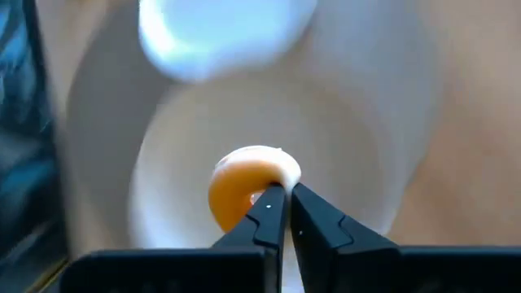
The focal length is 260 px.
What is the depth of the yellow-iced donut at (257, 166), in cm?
11.3
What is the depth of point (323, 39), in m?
0.268
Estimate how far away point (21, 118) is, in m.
0.292
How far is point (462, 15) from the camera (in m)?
0.240
